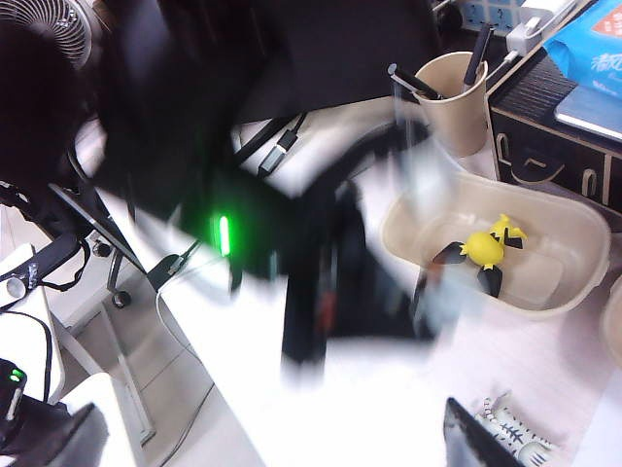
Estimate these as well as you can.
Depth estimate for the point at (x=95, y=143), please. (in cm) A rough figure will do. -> 18
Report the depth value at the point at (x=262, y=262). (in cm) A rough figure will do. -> 22
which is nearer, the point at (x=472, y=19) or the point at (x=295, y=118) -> point at (x=472, y=19)
